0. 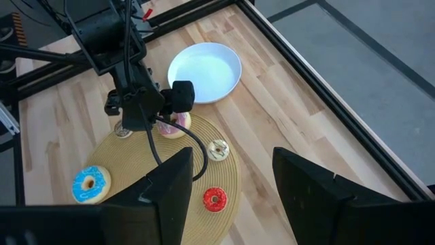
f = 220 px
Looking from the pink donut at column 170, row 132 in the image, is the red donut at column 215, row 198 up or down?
down
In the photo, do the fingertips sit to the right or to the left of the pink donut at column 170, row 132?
right
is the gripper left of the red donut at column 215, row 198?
no
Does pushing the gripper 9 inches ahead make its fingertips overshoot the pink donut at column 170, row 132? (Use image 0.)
no
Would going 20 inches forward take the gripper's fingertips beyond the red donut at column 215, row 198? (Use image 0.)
yes
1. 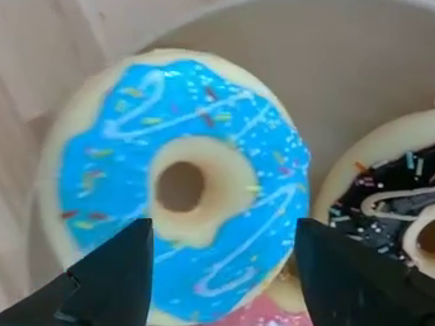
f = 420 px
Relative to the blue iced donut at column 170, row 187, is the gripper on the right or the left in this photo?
right
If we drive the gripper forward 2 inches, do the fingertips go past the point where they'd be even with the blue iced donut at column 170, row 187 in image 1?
yes
